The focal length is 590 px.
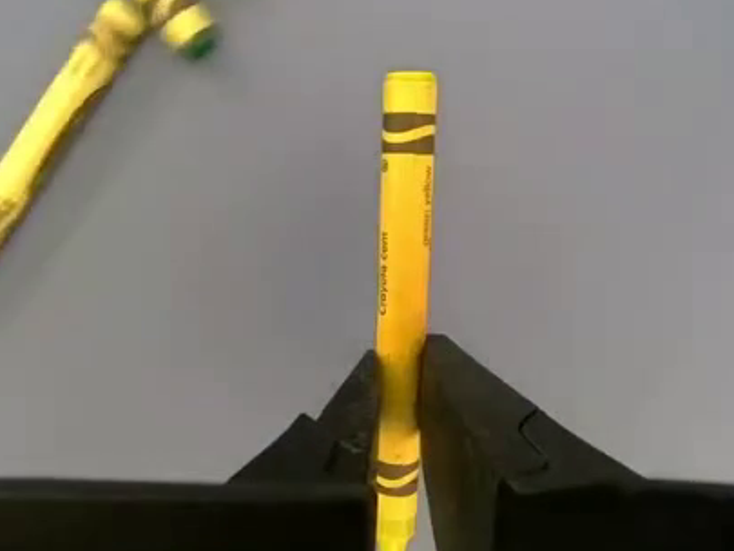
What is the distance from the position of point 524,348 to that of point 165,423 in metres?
0.087

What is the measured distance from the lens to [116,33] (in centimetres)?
11.8

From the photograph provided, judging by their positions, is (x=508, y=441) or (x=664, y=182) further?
(x=664, y=182)

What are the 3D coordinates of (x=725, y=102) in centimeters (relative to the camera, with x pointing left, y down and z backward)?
(-8.1, -3.9, -13.8)

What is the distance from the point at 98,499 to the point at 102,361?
10.8 centimetres

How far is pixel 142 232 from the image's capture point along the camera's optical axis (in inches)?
5.02

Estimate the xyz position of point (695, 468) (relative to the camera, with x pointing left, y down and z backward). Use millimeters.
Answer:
(-81, 48, -153)

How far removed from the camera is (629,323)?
14.4cm

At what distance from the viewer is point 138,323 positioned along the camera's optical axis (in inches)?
5.15

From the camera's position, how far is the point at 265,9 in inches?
4.82

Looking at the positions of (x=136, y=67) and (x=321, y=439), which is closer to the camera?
(x=321, y=439)

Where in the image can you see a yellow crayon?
(406,243)

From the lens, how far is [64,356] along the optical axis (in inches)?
5.13

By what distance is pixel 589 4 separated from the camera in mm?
131

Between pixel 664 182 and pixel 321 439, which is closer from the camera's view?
pixel 321 439

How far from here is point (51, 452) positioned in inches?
5.27

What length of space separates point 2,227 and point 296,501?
0.386ft
